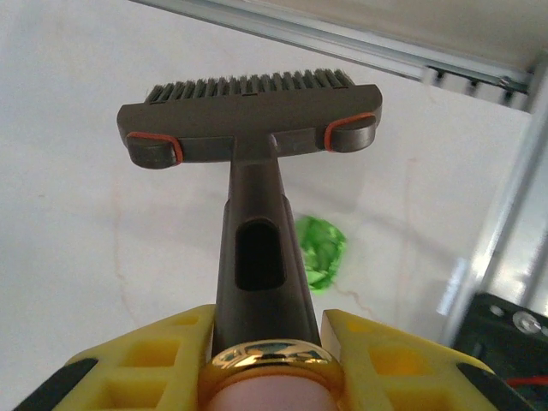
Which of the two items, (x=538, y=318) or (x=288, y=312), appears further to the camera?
(x=538, y=318)

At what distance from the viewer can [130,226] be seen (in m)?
0.331

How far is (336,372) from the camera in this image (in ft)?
0.204

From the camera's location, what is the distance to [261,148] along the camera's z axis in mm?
132

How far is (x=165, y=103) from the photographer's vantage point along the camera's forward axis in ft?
0.589

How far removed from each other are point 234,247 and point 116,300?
28.7cm

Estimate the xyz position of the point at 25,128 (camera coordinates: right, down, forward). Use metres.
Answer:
(-0.280, -0.088, 0.377)

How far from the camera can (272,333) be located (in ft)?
0.222

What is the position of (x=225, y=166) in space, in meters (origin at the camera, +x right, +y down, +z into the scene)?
(-0.044, -0.037, 0.319)

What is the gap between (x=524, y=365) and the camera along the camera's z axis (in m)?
0.248

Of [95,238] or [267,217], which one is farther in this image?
[95,238]

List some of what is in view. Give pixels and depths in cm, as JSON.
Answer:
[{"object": "brush", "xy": [257, 128], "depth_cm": 15.0}, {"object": "green scrap", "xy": [321, 253], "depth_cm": 28.2}]

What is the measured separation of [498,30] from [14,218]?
0.512 metres

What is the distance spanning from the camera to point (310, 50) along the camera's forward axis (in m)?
0.323

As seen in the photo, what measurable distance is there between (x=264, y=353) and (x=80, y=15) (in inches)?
18.16

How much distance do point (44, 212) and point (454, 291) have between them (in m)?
0.402

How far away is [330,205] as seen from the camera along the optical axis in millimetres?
295

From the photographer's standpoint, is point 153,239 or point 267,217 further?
point 153,239
